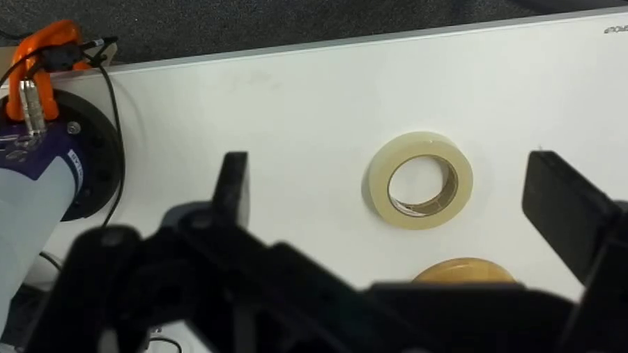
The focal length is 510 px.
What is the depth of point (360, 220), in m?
0.621
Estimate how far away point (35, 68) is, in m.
0.516
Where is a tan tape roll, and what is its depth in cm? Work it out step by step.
Position in the image: (420, 145)
Edge pixels: (381, 219), (455, 145)
Size in the image = sqrt((455 - 381)**2 + (219 - 145)**2) = 105 px
Real size ~ 12.1 cm
Depth = focal length * real size / size in the image = 510 * 12.1 / 105 = 58.8 cm
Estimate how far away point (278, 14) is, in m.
1.378
